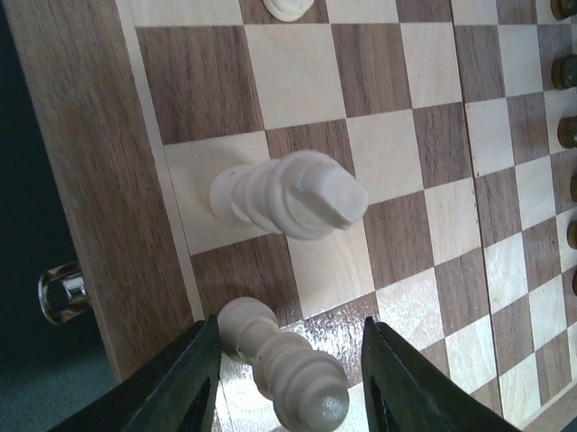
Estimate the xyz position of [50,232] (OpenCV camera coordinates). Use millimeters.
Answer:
(-70, 4, 103)

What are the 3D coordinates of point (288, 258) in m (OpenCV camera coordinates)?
(-0.001, 0.013, 0.111)

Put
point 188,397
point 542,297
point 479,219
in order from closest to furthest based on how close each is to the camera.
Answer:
point 188,397 < point 479,219 < point 542,297

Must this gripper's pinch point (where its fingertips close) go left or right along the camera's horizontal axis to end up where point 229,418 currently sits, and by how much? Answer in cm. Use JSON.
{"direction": "left", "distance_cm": 1.9}

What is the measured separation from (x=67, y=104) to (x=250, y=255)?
6.0cm

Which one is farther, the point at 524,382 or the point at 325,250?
the point at 524,382

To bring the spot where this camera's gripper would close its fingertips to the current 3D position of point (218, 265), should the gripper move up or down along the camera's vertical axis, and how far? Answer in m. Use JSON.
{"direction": "up", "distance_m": 0.019}

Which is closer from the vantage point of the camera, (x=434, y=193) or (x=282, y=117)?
(x=282, y=117)

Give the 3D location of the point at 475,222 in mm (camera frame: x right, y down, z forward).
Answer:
(78, 2, 147)

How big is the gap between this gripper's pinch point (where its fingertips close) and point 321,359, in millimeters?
26

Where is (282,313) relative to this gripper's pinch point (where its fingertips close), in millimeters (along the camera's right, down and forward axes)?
(-3, -3, 15)

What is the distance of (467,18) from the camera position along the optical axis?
0.14 m

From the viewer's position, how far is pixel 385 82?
124mm

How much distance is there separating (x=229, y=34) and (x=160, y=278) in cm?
7.1

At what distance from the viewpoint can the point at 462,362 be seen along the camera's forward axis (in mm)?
148

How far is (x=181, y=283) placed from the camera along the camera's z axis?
0.10 m

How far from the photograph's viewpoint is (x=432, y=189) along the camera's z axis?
0.14 meters

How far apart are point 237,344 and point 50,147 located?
6.7cm

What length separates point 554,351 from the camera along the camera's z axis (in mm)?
179

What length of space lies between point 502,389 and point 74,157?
19.2 centimetres

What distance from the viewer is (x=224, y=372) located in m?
0.10

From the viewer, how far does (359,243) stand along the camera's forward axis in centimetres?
12.2

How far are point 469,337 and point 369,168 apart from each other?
87mm

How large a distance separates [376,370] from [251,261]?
0.149 ft

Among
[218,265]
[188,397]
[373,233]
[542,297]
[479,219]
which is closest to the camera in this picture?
[188,397]

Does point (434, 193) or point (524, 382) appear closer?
point (434, 193)

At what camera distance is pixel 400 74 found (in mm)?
127
